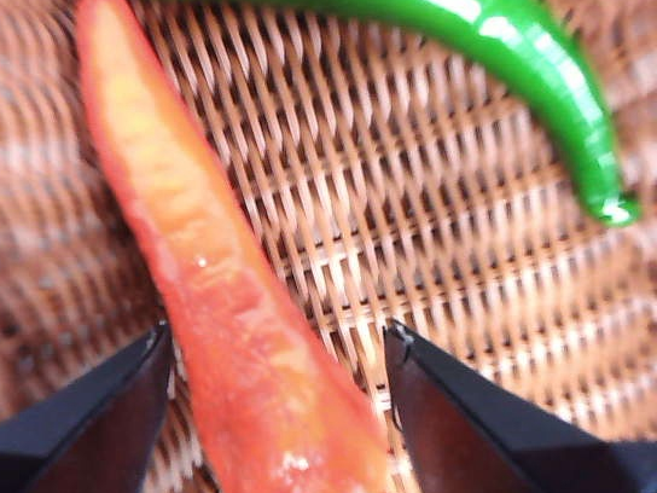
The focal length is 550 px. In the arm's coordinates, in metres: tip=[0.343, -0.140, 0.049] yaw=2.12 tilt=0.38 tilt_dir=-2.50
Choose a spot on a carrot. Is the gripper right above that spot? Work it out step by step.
Carrot: pixel (209, 301)
Where the gripper would land: (279, 339)
Error right in the picture ~ -0.016 m
Error up in the picture ~ 0.010 m
Picture right, in the arm's axes = (cos(yaw), sin(yaw)) = (cos(2.12), sin(2.12)) = (-0.522, 0.853)
Picture up, in the arm's axes = (-sin(yaw), cos(yaw)) = (-0.853, -0.522)
Move = error right * picture right + error up * picture up = -0.016 * (-0.522, 0.853) + 0.010 * (-0.853, -0.522) = (0.000, -0.019) m
Target = tip + move = (0.343, -0.140) + (0.000, -0.019) = (0.343, -0.159) m
Distance to move = sqrt(0.000**2 + (-0.019)**2) = 0.019 m
Lined up (within 0.02 m)? 0.019 < 0.02, so yes
